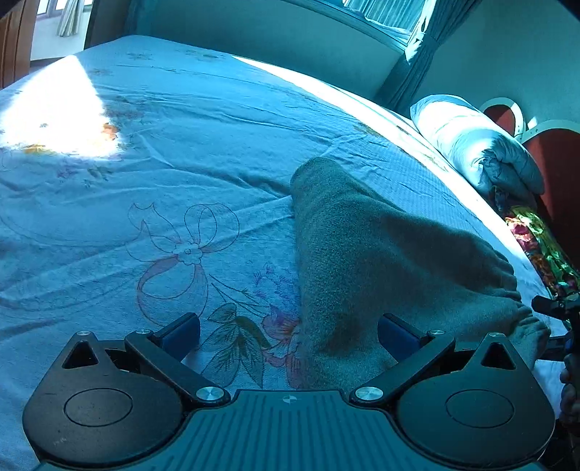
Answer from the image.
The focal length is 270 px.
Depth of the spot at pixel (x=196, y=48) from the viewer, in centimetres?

The spot at pixel (x=196, y=48) sits about 83.7 centimetres away.

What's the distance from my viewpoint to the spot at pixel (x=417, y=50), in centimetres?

It's 124.8 centimetres away.

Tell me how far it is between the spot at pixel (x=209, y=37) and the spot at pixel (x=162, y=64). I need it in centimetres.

Just about 93.6 centimetres.

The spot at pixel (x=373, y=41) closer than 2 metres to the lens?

Yes.

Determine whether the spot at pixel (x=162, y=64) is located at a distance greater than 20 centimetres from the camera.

Yes.

